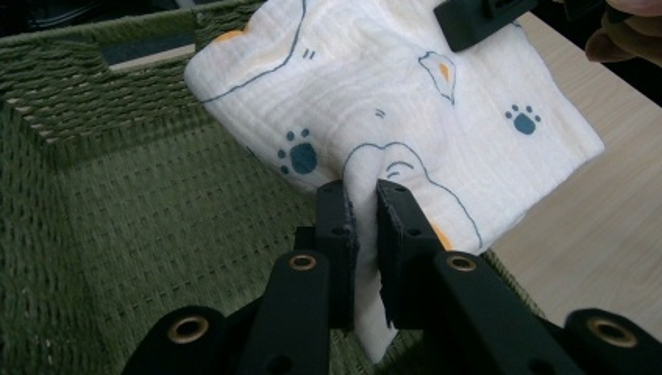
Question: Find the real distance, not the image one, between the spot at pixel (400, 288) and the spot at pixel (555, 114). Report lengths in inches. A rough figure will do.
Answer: About 5 inches apart.

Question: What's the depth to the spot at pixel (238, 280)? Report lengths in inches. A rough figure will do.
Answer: 12 inches or so.

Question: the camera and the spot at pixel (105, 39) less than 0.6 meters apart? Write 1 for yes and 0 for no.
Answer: 1

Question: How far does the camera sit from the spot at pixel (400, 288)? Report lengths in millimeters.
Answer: 79 millimeters, roughly.

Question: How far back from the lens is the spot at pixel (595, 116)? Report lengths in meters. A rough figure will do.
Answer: 0.48 meters from the camera.

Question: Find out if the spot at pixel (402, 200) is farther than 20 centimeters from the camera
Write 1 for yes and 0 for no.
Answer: 0

